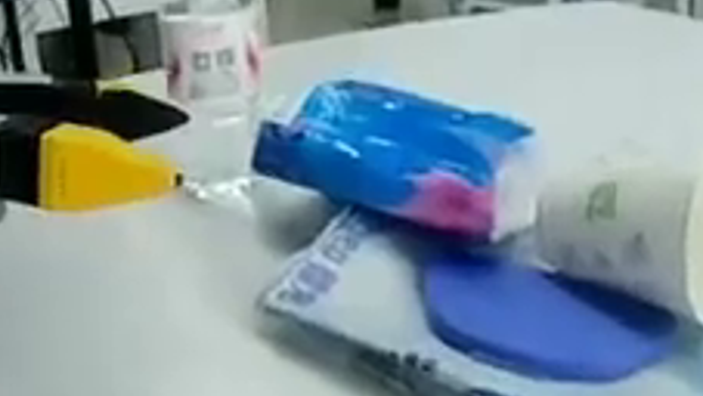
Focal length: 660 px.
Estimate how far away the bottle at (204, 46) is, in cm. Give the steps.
Physical span ≈ 5.4 cm
Opposite edges: (166, 50), (259, 42)
Span in the image = √((259 - 166)² + (50 - 42)²) = 93 px
Distance from the camera = focal length · physical span / span in the image = 660 · 5.4 / 93 = 38.3 cm
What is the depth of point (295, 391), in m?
0.24
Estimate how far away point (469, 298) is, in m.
0.27
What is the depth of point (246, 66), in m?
0.37
